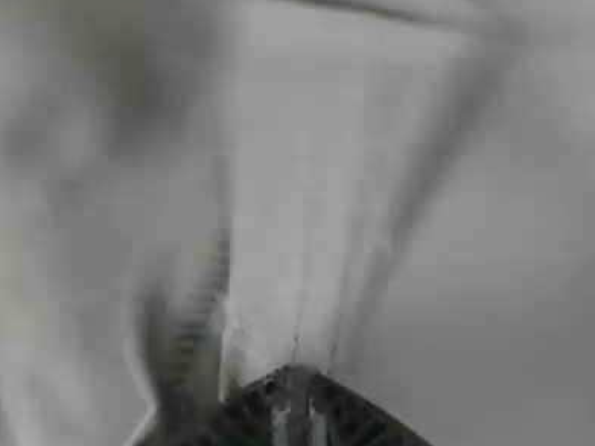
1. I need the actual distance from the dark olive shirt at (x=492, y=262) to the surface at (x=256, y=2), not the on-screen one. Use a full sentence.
The actual distance between the dark olive shirt at (x=492, y=262) and the surface at (x=256, y=2) is close to 57 millimetres.
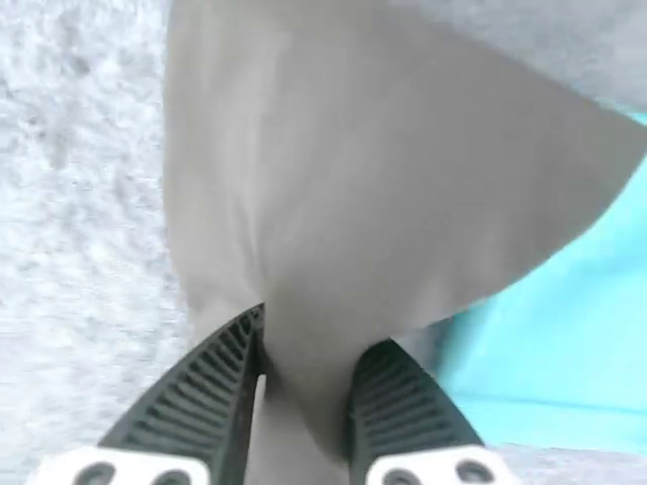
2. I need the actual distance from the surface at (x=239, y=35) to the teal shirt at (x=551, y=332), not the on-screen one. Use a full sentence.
The actual distance between the surface at (x=239, y=35) and the teal shirt at (x=551, y=332) is close to 195 millimetres.
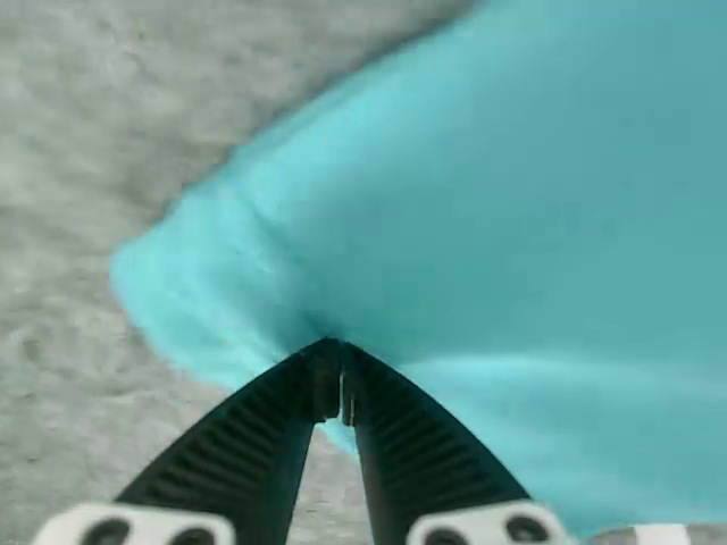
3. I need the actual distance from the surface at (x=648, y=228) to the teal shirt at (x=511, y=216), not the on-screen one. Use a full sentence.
The actual distance between the surface at (x=648, y=228) and the teal shirt at (x=511, y=216) is close to 32 millimetres.
